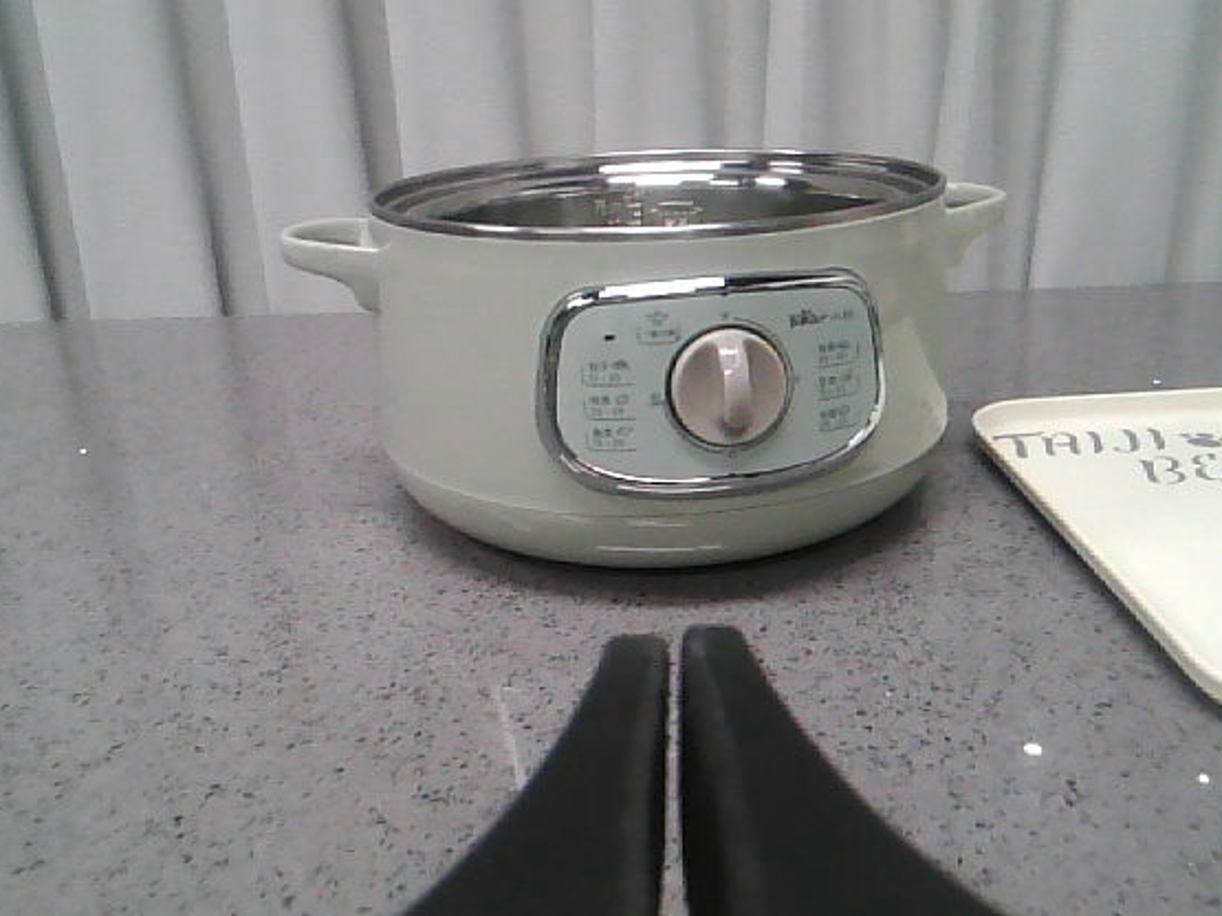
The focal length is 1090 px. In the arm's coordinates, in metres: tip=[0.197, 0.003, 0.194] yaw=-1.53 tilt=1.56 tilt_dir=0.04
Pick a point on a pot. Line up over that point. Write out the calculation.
Pot: pixel (670, 364)
Where the gripper would land: below the image
Offset right in the image ≈ 0.006 m
Offset up in the image ≈ 0.238 m
Image right, in the arm's axes = (cos(yaw), sin(yaw)) = (cos(-1.53), sin(-1.53)) = (0.041, -0.999)
Image up, in the arm's axes = (-sin(yaw), cos(yaw)) = (0.999, 0.041)
Move = offset right × image right + offset up × image up = 0.006 × (0.041, -0.999) + 0.238 × (0.999, 0.041) = (0.238, 0.004) m
Target = tip + move = (0.197, 0.003) + (0.238, 0.004) = (0.435, 0.007) m
Distance to move = √(0.238² + 0.004²) = 0.238 m
Already lined up (within 0.02 m)? 0.238 ≥ 0.02, so no
